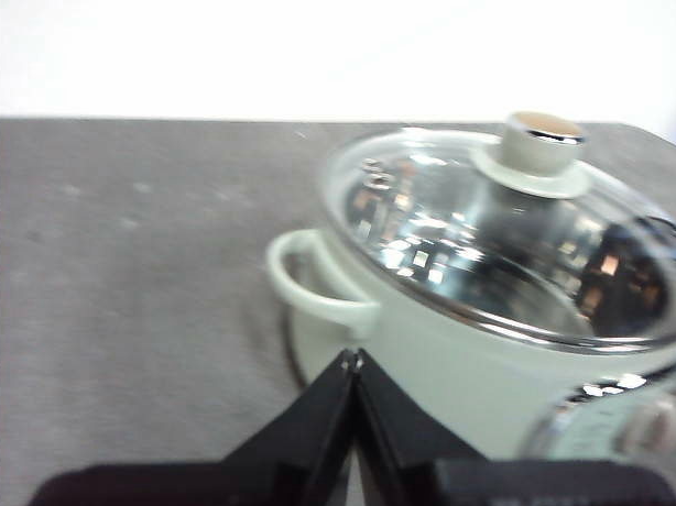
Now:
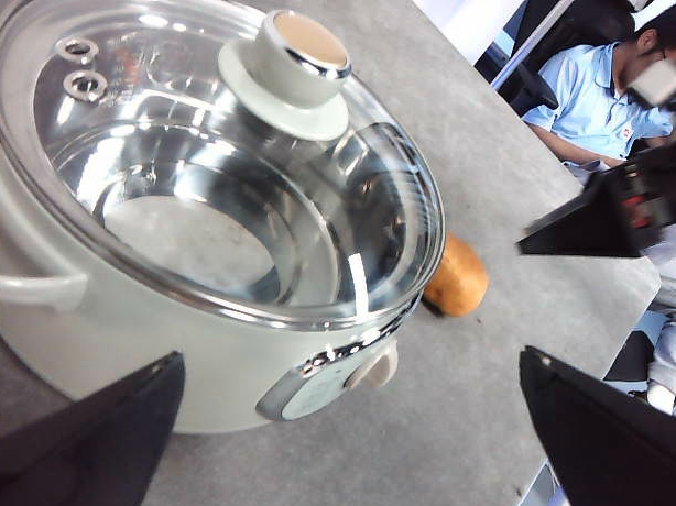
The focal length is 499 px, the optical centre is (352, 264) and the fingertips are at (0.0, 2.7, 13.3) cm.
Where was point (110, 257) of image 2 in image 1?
[400, 286]
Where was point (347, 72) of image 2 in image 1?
[584, 140]
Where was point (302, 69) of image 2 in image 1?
[543, 140]
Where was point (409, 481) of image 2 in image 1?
out of view
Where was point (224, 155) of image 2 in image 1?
[472, 260]
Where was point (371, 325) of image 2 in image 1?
[637, 359]
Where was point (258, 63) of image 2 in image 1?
[504, 152]
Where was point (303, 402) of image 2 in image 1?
[567, 447]
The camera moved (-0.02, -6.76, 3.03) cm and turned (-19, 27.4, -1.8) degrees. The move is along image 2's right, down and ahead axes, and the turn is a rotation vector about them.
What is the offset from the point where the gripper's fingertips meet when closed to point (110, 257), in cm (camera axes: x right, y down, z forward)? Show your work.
Same point in image 1: (400, 286)
Lens distortion: small
With the camera's turn undone = (400, 286) rotated by (19, -27.4, 1.8) degrees = (148, 106)
Disparity in y = 106 - 257 = -151 px
Pixels from centre = 106 - 264 = -158 px
Depth = (focal length * move down - pixels from centre * move ahead) / disparity = (499 * (-6.76) - (-158) * 3.03) / (-151) = (-3373.24 - (-478.74)) / (-151) = -2894.5 / (-151) = 19.2 cm
Right of the camera = (x - centre x) * depth / focal length = (110 - 352) * 19.2 / 499 = -9.3 cm
Down from the camera = (y - centre y) * depth / focal length = (257 - 264) * 19.2 / 499 = -0.3 cm
Offset = (right, down, depth) - fingertips = (-9.3, -0.3, 19.2) - (0.0, 2.7, 13.3) = (-9.3, -3.0, 5.9) cm
Would closing now pinch that exact spot? no
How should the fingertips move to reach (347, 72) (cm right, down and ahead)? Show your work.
Same point in image 1: (584, 140)
Lens distortion: small
With the camera's turn undone = (584, 140) rotated by (19, -27.4, 1.8) degrees = (348, -33)
Disparity in y = -33 - 72 = -105 px
Pixels from centre = -33 - 264 = -297 px
Depth = (focal length * move down - pixels from centre * move ahead) / disparity = (499 * (-6.76) - (-297) * 3.03) / (-105) = (-3373.24 - (-899.91)) / (-105) = -2473.33 / (-105) = 23.6 cm
Right of the camera = (x - centre x) * depth / focal length = (347 - 352) * 23.6 / 499 = -0.2 cm
Down from the camera = (y - centre y) * depth / focal length = (72 - 264) * 23.6 / 499 = -9.1 cm
Offset = (right, down, depth) - fingertips = (-0.2, -9.1, 23.6) - (0.0, 2.7, 13.3) = (-0.2, -11.8, 10.3) cm
Would closing now pinch that exact spot? no
